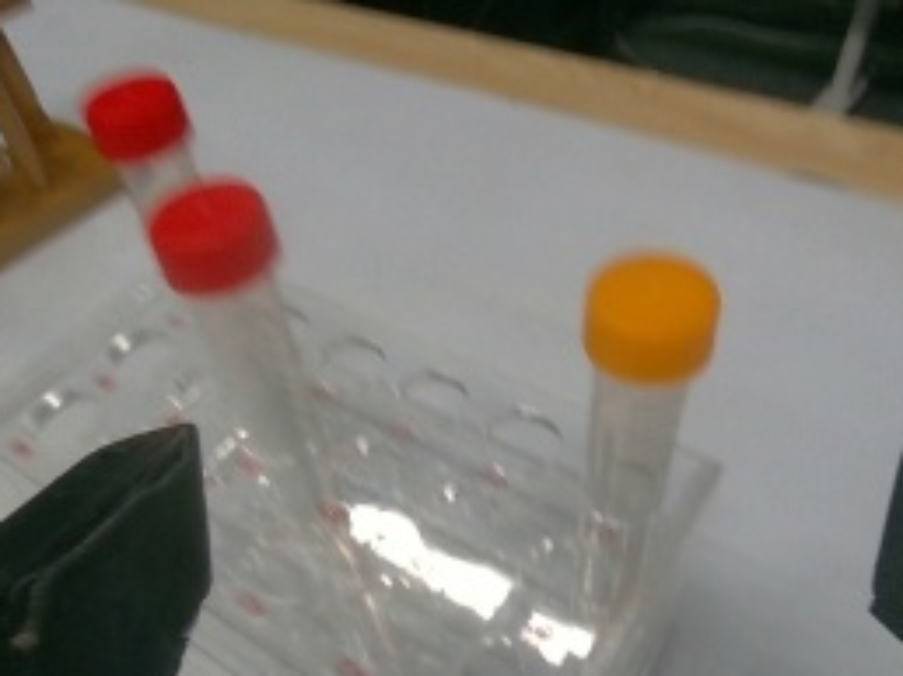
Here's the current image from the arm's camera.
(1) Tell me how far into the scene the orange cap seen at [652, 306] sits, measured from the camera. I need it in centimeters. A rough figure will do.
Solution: 12 cm from the camera.
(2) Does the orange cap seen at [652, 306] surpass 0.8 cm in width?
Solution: yep
